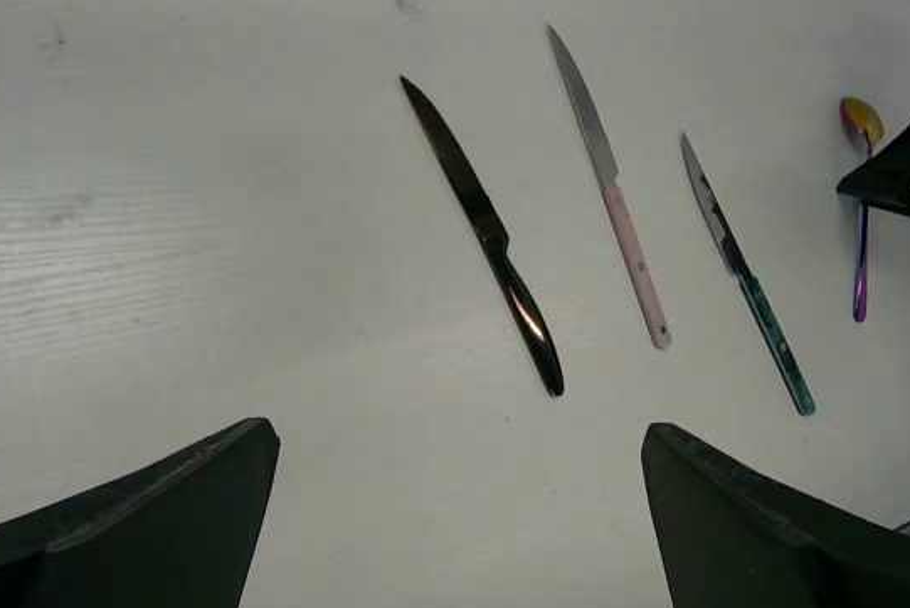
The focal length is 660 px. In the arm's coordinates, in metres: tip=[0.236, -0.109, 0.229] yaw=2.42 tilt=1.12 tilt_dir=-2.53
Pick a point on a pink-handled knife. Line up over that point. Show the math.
Pink-handled knife: pixel (584, 108)
Going straight down, the gripper lands at: (294, 458)
Gap right in the image ≈ 0.178 m
Gap up in the image ≈ 0.241 m
Image right, in the arm's axes = (cos(yaw), sin(yaw)) = (cos(2.42), sin(2.42)) = (-0.751, 0.661)
Image up, in the arm's axes = (-sin(yaw), cos(yaw)) = (-0.661, -0.751)
Move = gap right * image right + gap up * image up = 0.178 * (-0.751, 0.661) + 0.241 * (-0.661, -0.751) = (-0.293, -0.063) m
Target = tip + move = (0.236, -0.109) + (-0.293, -0.063) = (-0.057, -0.172) m
Distance to move = sqrt((-0.293)^2 + (-0.063)^2) = 0.300 m
Lined up before moving (within 0.02 m)? 0.300 >= 0.02, so no
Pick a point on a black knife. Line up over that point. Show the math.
Black knife: pixel (486, 226)
Going straight down, the gripper lands at: (294, 458)
Gap right in the image ≈ 0.106 m
Gap up in the image ≈ 0.143 m
Image right, in the arm's axes = (cos(yaw), sin(yaw)) = (cos(2.42), sin(2.42)) = (-0.751, 0.661)
Image up, in the arm's axes = (-sin(yaw), cos(yaw)) = (-0.661, -0.751)
Move = gap right * image right + gap up * image up = 0.106 * (-0.751, 0.661) + 0.143 * (-0.661, -0.751) = (-0.174, -0.037) m
Target = tip + move = (0.236, -0.109) + (-0.174, -0.037) = (0.062, -0.146) m
Distance to move = sqrt((-0.174)^2 + (-0.037)^2) = 0.178 m
Lined up before moving (within 0.02 m)? 0.178 >= 0.02, so no
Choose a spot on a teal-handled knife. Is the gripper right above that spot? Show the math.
Teal-handled knife: pixel (703, 192)
Going straight down, the gripper lands at: (294, 458)
Gap right in the image ≈ 0.284 m
Gap up in the image ≈ 0.201 m
Image right, in the arm's axes = (cos(yaw), sin(yaw)) = (cos(2.42), sin(2.42)) = (-0.751, 0.661)
Image up, in the arm's axes = (-sin(yaw), cos(yaw)) = (-0.661, -0.751)
Move = gap right * image right + gap up * image up = 0.284 * (-0.751, 0.661) + 0.201 * (-0.661, -0.751) = (-0.346, 0.037) m
Target = tip + move = (0.236, -0.109) + (-0.346, 0.037) = (-0.110, -0.072) m
Distance to move = sqrt((-0.346)^2 + 0.037^2) = 0.348 m
Lined up (within 0.02 m)? 0.348 >= 0.02, so no
